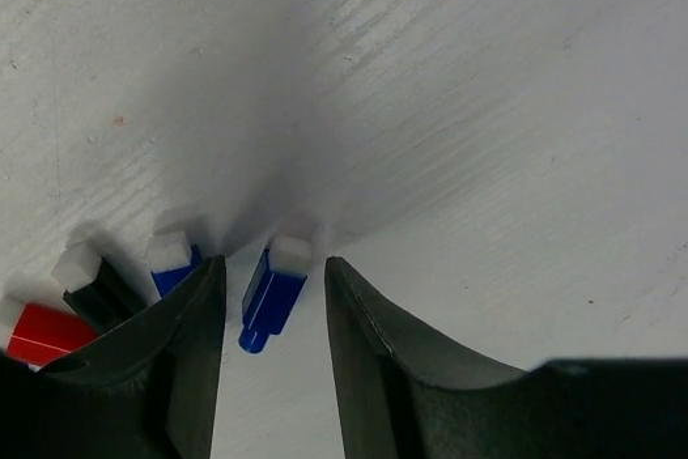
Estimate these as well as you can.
- measured depth of the blue pen cap at 274,290: 14.9 cm
